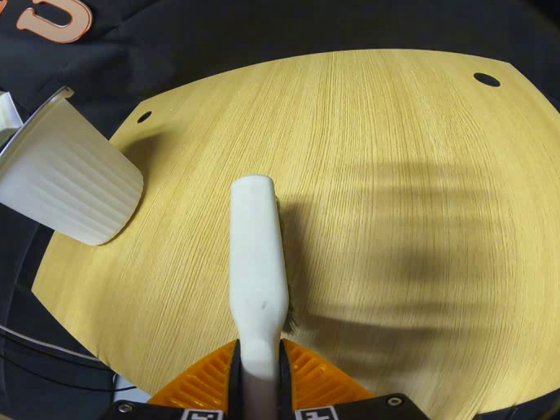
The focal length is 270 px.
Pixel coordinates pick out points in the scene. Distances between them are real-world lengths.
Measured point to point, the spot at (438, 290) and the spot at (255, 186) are 16.8 cm apart.
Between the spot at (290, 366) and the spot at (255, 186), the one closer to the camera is the spot at (290, 366).
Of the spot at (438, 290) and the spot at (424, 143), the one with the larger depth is the spot at (424, 143).
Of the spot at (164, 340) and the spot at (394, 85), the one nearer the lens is the spot at (164, 340).
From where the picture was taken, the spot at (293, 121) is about 34.2 cm away.
